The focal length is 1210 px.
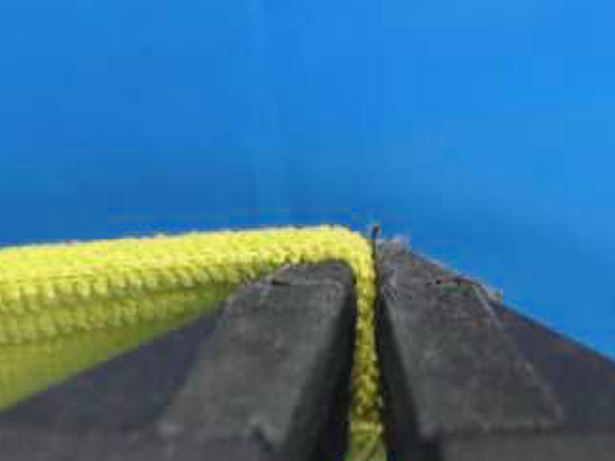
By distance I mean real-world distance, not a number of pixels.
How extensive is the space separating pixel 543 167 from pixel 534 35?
52 millimetres

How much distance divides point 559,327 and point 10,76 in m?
0.193

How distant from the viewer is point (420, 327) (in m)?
0.122

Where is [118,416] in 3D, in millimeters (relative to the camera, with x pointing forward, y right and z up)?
(96, -15, -15)

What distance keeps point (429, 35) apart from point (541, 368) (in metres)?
0.306

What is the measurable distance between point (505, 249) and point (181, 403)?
274 millimetres

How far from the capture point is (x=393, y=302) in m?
0.131

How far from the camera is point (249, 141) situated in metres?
0.384

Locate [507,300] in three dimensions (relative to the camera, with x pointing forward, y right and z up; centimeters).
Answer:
(35.6, 5.9, -2.1)

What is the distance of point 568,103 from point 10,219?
18.0 centimetres

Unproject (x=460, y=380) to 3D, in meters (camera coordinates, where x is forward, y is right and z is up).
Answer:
(0.105, 0.013, -0.013)

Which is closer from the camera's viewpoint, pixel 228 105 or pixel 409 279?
pixel 409 279

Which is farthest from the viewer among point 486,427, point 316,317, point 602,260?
point 602,260

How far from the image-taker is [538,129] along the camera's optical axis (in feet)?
1.260

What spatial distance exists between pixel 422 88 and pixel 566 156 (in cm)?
5.2

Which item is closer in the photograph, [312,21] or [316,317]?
[316,317]

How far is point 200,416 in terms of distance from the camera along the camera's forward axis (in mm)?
97

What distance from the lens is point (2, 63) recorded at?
1.312ft

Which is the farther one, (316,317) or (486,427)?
(316,317)

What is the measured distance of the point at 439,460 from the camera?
3.64 inches

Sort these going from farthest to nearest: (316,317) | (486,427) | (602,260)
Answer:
(602,260) > (316,317) > (486,427)

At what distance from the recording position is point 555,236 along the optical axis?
0.366 m

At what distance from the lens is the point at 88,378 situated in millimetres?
106
